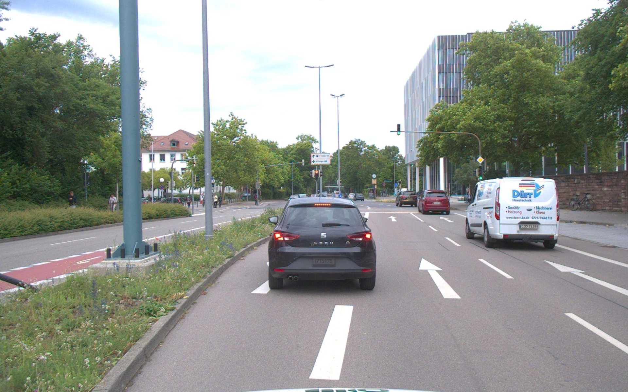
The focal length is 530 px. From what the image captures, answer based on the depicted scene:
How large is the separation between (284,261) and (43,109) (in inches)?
1424

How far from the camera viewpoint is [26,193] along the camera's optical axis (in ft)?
107

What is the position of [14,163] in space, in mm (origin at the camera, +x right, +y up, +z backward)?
(-19360, 1773, -33546)

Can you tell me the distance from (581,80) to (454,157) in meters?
22.8

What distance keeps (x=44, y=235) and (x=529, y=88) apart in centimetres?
3922

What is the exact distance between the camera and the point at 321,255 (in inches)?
292

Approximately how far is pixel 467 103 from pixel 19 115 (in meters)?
35.2

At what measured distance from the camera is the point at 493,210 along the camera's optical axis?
15.1 metres

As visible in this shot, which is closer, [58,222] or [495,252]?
[495,252]

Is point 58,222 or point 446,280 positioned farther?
point 58,222

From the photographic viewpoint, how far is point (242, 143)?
75.6 m

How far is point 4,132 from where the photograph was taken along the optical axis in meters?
32.0

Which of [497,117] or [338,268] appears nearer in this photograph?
[338,268]

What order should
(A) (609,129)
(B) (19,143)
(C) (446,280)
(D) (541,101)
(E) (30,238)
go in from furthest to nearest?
(D) (541,101) → (B) (19,143) → (A) (609,129) → (E) (30,238) → (C) (446,280)

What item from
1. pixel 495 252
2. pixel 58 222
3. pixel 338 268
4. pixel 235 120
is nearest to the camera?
pixel 338 268

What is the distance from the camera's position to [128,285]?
24.0 feet

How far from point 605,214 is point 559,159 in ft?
67.6

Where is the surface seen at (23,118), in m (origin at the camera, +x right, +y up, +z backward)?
(-18.80, 4.53, -33.54)

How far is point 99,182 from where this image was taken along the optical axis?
141 ft

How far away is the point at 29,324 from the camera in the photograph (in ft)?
17.2

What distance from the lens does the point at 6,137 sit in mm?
34590

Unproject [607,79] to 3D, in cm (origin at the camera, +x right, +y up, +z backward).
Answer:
(1227, 459, -2248)

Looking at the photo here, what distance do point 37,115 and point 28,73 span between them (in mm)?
2725
